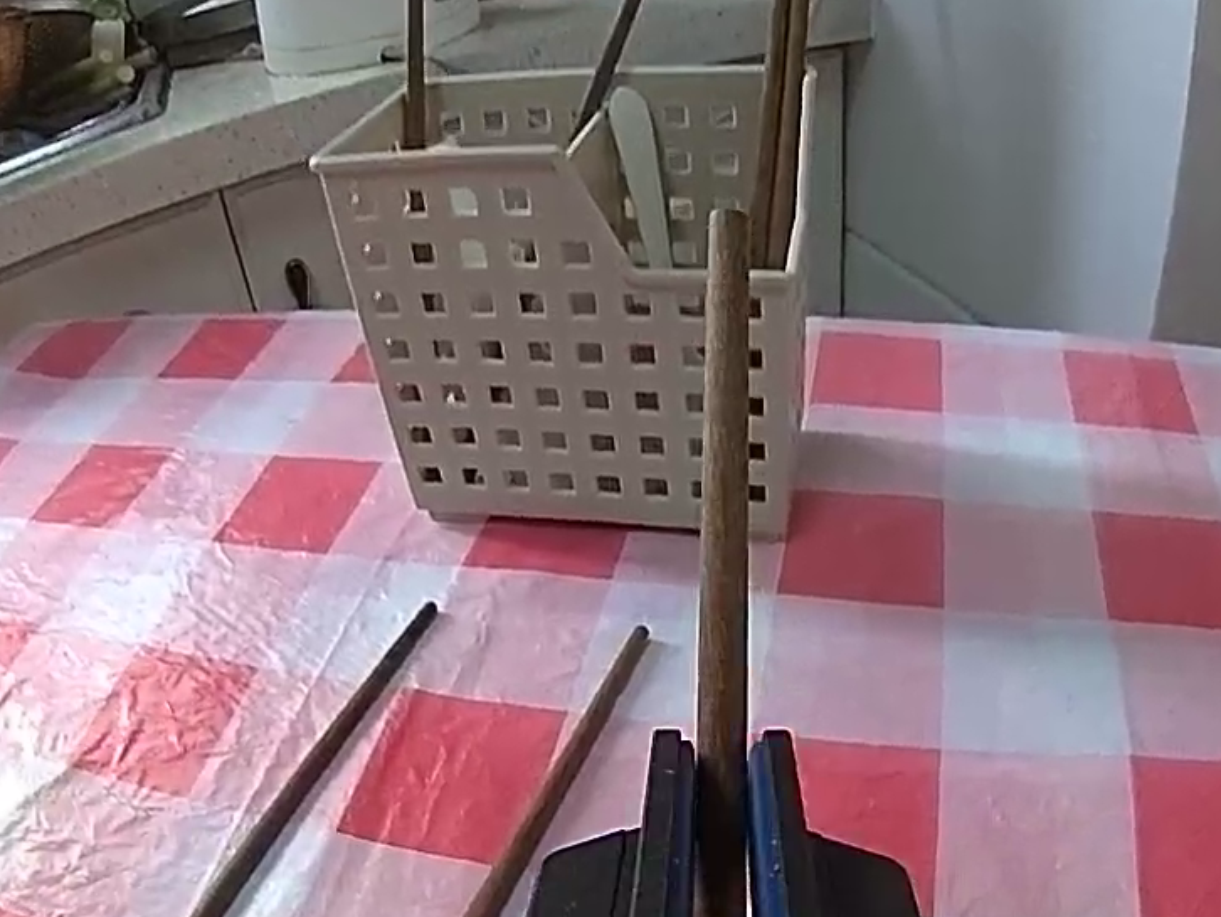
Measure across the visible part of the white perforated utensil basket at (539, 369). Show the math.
True size ≈ 16.2 cm
Opposite edges: (517, 516), (539, 74)
Size in pixels = √((539 − 517)² + (516 − 74)²) = 443 px
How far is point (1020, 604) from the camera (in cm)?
34.0
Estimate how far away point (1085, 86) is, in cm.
52.7
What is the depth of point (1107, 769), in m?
0.286
